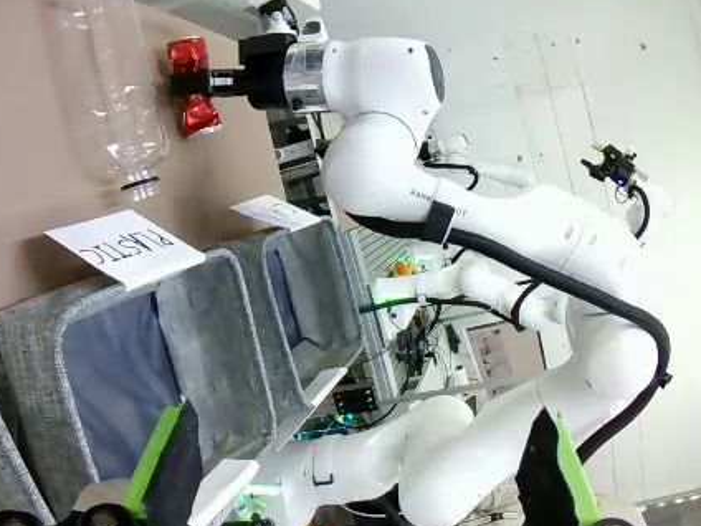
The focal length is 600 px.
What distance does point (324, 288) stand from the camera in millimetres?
929

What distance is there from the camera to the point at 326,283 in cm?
92.9

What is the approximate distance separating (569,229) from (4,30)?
587mm

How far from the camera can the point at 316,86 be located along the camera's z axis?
2.063ft

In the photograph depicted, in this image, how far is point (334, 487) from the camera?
841mm

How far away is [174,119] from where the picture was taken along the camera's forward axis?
723 mm

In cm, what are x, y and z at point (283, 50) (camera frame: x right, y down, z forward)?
(-7.2, -23.8, 64.0)

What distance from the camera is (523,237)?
1.968ft

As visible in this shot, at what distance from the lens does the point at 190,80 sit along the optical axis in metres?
0.68

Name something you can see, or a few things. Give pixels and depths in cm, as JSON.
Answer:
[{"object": "red can", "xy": [197, 116], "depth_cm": 71.3}]

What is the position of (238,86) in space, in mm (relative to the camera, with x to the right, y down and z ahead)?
(-127, -204, 665)

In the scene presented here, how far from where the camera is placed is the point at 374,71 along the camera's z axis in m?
0.60
